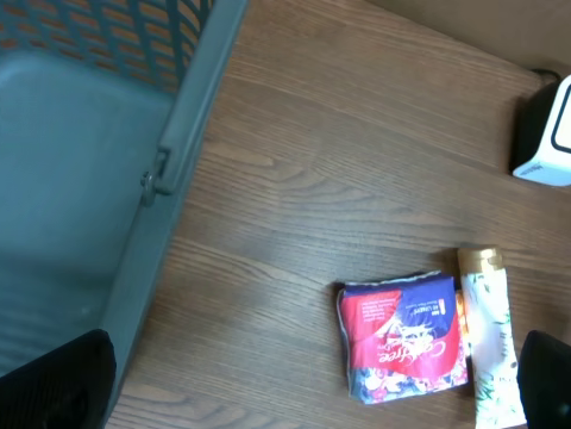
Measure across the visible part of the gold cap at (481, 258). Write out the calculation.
Physical size ≈ 4.8 cm
Endpoints: (458, 261), (501, 257)
Apparent size = √((501 − 458)² + (261 − 257)²) = 43 px
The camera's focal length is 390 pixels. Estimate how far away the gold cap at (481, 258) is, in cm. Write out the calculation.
Distance from the camera = focal length × physical size ÷ apparent size = 390 × 4.8 ÷ 43 = 43.5 cm
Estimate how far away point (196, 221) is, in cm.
44.4
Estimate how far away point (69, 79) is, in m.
0.411
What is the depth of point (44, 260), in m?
0.386
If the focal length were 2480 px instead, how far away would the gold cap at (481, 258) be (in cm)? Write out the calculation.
Distance from the camera = focal length × physical size ÷ apparent size = 2480 × 4.8 ÷ 43 = 276.8 cm
